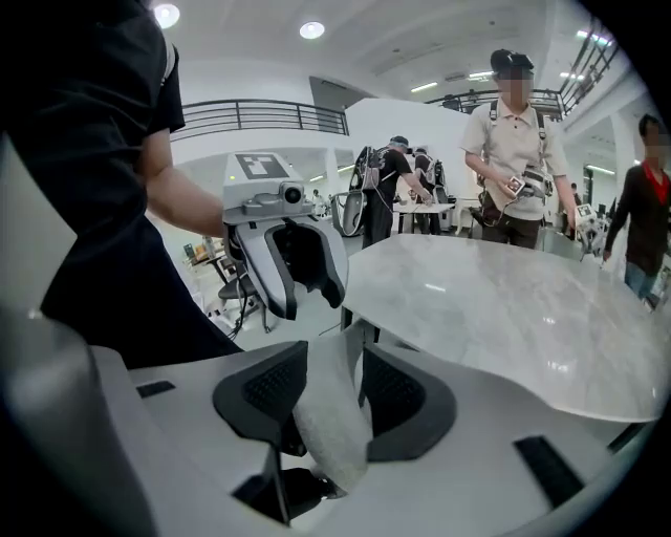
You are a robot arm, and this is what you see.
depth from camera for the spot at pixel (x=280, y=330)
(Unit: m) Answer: Looks like 1.342 m.
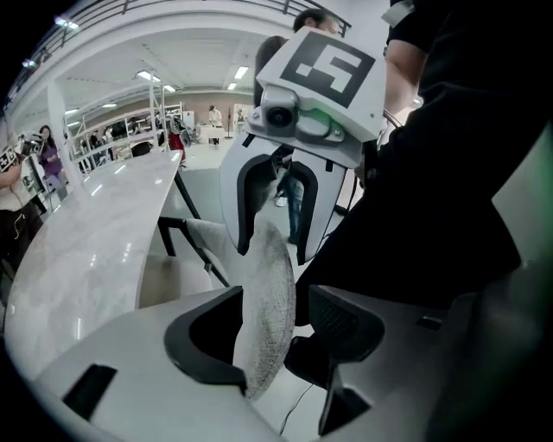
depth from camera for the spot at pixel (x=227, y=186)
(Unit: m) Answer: Looks like 0.126 m.
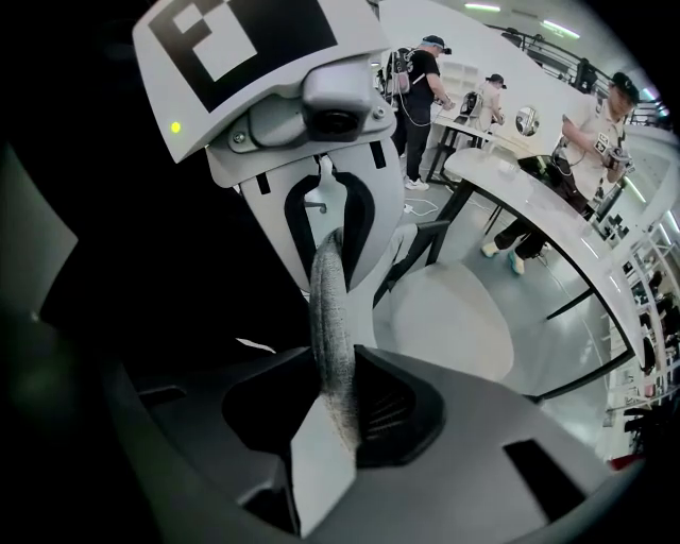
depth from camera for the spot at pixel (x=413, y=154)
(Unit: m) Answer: Looks like 1.313 m.
